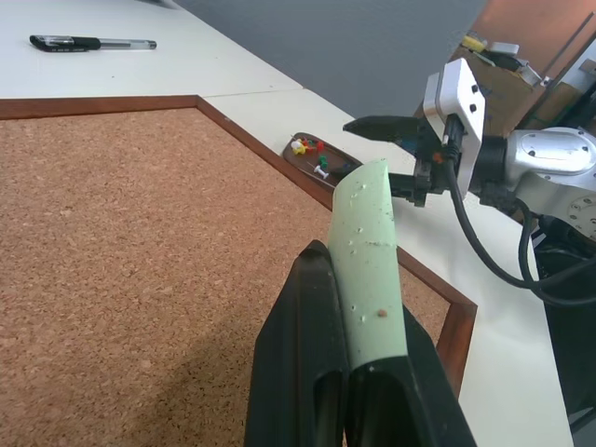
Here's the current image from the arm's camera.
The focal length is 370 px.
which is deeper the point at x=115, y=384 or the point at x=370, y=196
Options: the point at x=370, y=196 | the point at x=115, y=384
the point at x=115, y=384
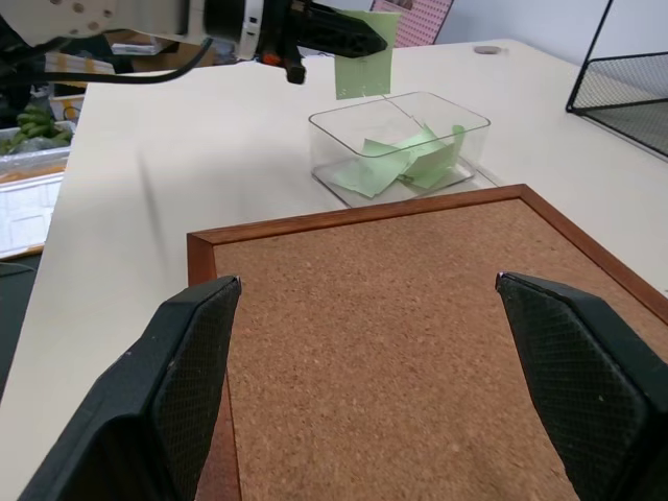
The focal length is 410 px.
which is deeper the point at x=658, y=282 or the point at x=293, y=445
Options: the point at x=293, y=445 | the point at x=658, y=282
the point at x=658, y=282
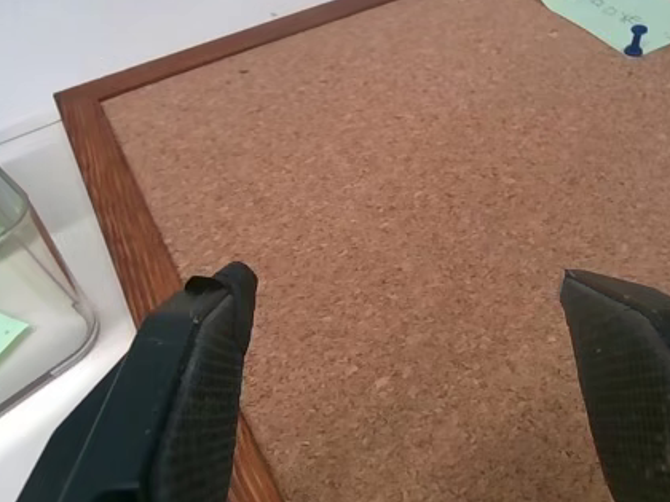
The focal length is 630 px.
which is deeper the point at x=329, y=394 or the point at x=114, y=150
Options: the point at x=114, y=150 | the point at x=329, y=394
the point at x=114, y=150
